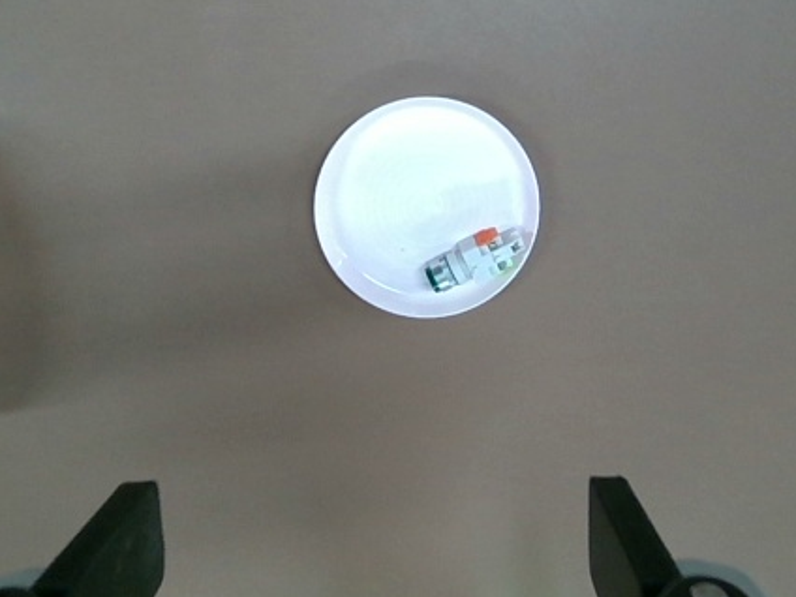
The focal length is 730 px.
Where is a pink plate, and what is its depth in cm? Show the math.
Location: (383, 198)
Opposite edges: (314, 207), (539, 207)
Size in the image = 539 - 314 = 225 px
Real size ≈ 18.5 cm
Depth = focal length · real size / size in the image = 730 · 18.5 / 225 = 60.0 cm
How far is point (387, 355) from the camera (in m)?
0.64
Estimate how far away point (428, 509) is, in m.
0.67
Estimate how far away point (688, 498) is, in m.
0.68
